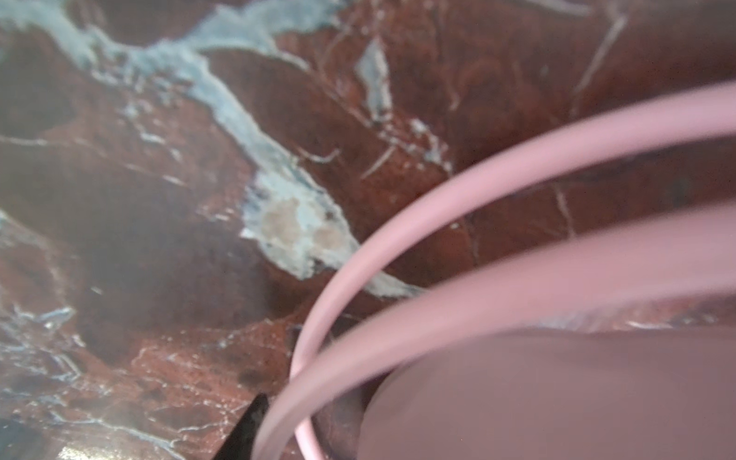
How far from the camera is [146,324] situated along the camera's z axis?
8.2 centimetres

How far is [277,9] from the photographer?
1.77 inches

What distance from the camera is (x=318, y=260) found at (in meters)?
0.069

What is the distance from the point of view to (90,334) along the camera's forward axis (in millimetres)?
85

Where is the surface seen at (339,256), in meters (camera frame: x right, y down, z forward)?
(-0.007, 0.005, 0.069)

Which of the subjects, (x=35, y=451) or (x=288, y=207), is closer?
(x=288, y=207)

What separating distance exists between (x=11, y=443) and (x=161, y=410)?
0.089 m

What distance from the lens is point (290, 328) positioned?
81 millimetres

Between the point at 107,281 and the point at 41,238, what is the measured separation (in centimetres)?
1.6

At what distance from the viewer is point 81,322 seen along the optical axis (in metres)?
0.082

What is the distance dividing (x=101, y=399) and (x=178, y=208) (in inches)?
3.56

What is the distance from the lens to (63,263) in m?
0.071

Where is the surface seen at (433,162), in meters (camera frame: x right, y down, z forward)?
(0.011, -0.011, 0.057)

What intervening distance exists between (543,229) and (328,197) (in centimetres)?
4.3

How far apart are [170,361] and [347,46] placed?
0.096 metres

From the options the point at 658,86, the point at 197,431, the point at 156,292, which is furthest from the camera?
the point at 197,431

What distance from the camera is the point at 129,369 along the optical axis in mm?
93

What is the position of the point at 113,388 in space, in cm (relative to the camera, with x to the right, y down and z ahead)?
(-8.7, 5.0, 9.9)

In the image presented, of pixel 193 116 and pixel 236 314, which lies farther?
pixel 236 314

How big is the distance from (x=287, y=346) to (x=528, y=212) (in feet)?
0.218

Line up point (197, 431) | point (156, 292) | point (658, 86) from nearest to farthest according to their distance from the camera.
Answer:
point (658, 86) < point (156, 292) < point (197, 431)

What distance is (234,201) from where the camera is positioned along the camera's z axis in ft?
0.202

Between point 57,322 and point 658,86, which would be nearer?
point 658,86
